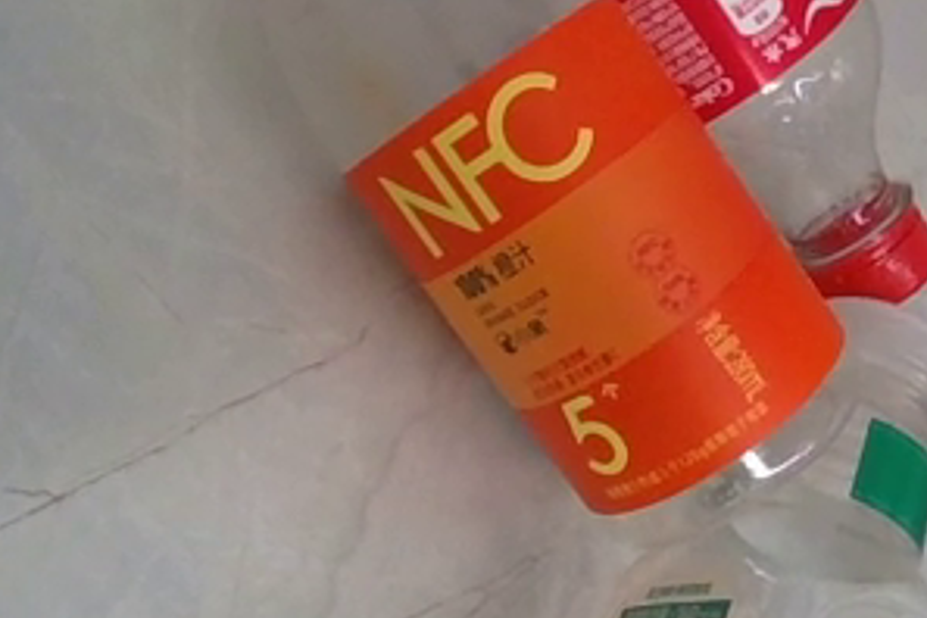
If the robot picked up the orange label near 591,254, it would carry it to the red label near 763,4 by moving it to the right in the frame.
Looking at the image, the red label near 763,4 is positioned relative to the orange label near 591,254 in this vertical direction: up.
